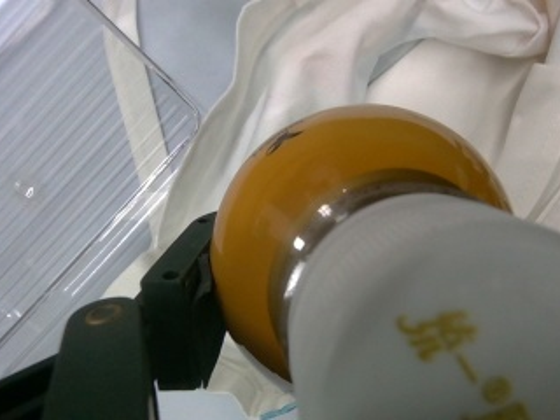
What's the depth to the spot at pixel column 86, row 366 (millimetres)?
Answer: 69 millimetres
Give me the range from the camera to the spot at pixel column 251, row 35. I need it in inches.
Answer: 8.0 inches
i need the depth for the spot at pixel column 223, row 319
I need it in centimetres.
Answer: 10.0 centimetres
